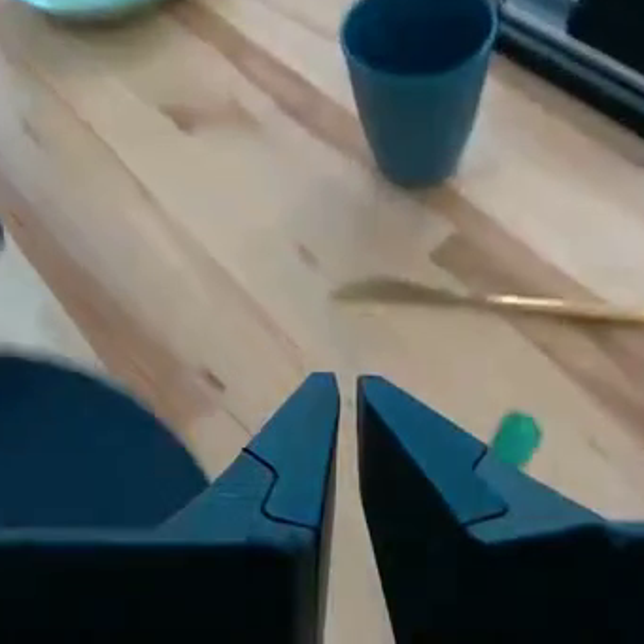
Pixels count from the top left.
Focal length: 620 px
Compute the distance between the fingertips and the thin gold utensil @ (391, 291).
1. 25.7 centimeters 2. 13.4 centimeters
Answer: 1. 25.7 centimeters
